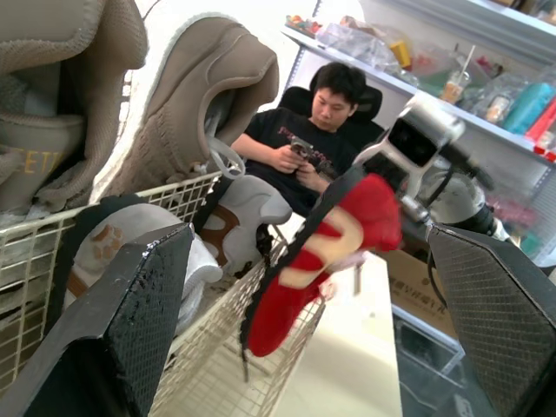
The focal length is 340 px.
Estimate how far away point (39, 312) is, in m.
0.19
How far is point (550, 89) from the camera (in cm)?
129.5
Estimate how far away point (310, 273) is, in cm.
24.3
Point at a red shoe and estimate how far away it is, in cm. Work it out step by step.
Position in the image: (360, 223)
Edge pixels: (245, 316), (393, 192)
Span in pixels = sqrt((393 - 245)^2 + (316 - 192)^2) = 193 px
Physical span: about 14.5 cm
Distance = focal length * physical span / span in pixels = 340 * 14.5 / 193 = 25.5 cm
